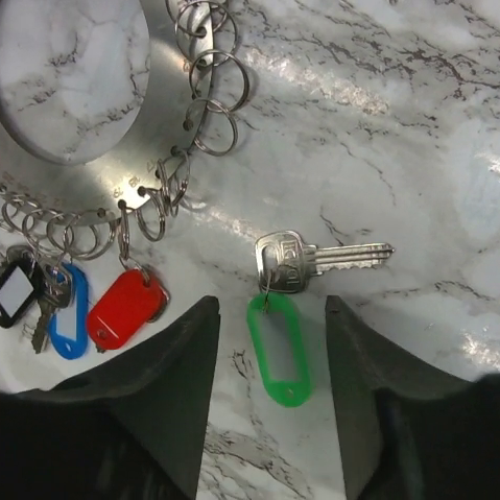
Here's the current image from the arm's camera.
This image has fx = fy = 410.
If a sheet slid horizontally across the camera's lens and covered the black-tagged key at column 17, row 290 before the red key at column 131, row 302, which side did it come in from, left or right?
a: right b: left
b: left
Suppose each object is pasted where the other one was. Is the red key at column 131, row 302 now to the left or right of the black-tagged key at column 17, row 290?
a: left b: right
a: left
